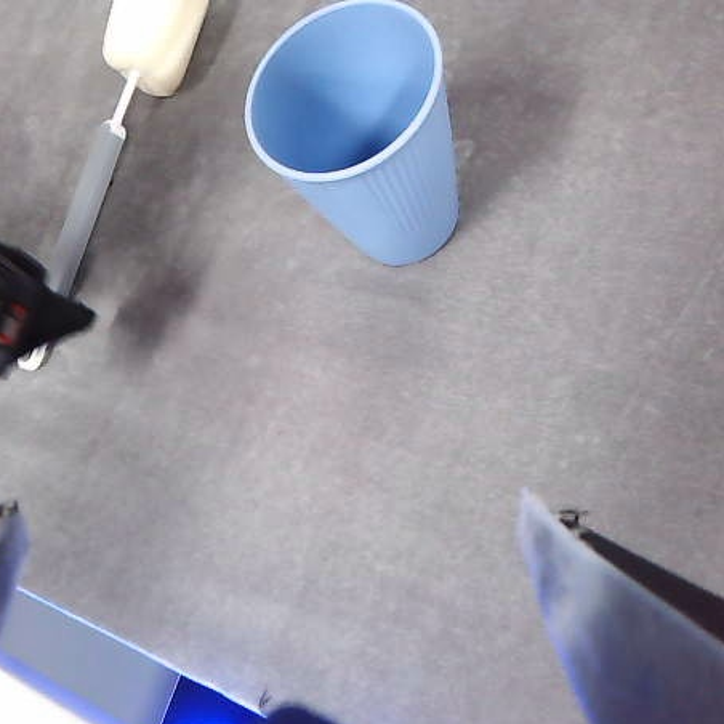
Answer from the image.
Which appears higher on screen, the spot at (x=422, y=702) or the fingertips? The fingertips.
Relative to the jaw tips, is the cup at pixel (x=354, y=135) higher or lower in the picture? Higher.
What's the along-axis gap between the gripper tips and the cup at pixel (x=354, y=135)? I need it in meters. 0.265 meters.
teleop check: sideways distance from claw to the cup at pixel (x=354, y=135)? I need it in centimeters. Right 3.8 centimeters.
